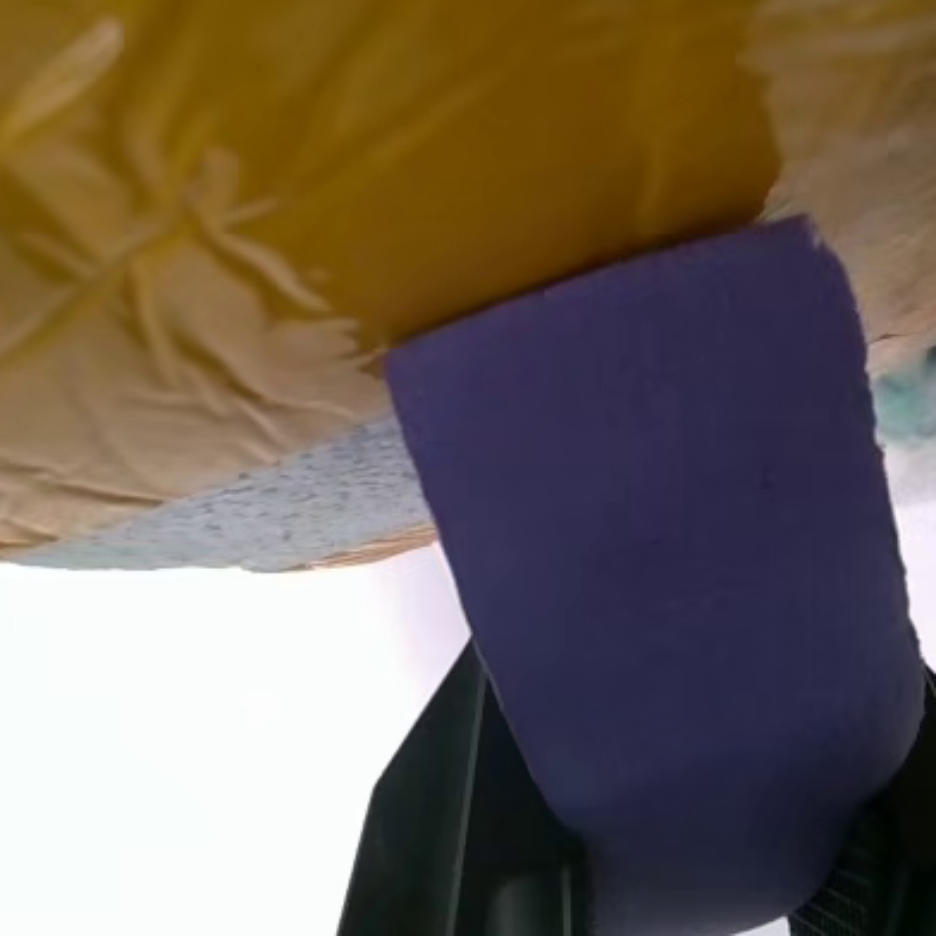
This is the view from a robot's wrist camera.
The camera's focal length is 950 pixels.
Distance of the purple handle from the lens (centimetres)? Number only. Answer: 5.9
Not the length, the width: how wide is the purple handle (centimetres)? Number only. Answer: 2.7
